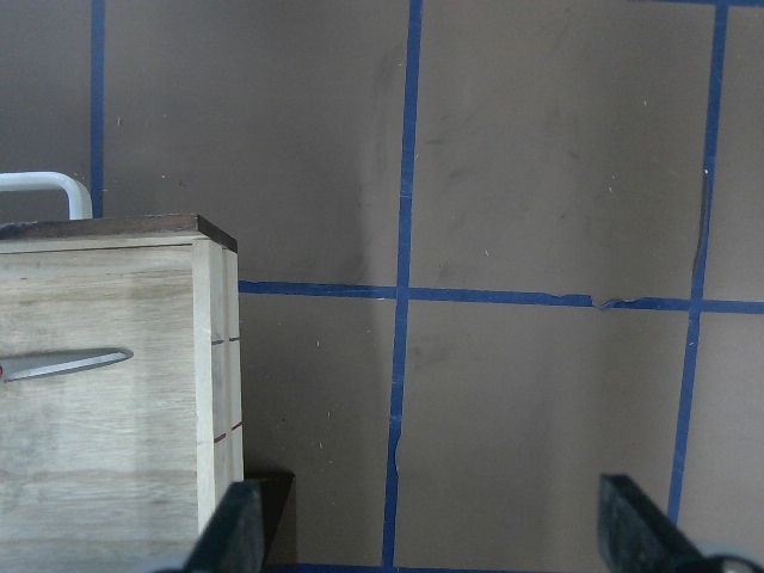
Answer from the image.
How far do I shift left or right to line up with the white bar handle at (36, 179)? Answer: 208 millimetres left
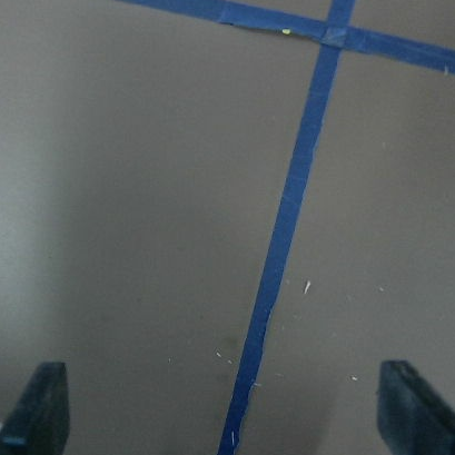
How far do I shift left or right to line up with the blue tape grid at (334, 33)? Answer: 52 millimetres right
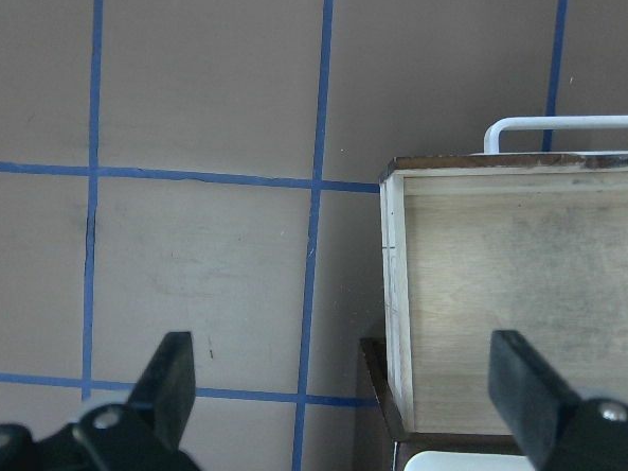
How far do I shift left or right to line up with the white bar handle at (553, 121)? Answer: 178 millimetres right
